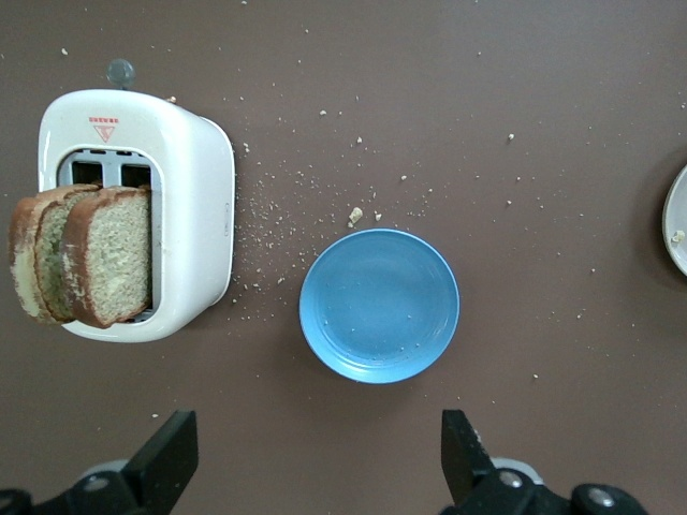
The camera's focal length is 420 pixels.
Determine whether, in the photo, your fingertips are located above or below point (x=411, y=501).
Above
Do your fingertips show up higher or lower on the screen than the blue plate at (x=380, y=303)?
Lower
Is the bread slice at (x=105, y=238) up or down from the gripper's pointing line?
Up
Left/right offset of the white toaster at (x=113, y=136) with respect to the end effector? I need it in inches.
7.2 inches left
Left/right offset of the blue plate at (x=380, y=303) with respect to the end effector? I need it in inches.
2.1 inches right
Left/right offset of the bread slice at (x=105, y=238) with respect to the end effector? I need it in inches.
6.7 inches left
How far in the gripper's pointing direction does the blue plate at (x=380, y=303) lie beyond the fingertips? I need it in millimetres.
365 millimetres
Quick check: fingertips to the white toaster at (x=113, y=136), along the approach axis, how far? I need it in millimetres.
190 millimetres
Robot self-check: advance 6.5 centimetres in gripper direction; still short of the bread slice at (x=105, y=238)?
Yes
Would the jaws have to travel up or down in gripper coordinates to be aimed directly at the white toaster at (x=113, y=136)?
Up
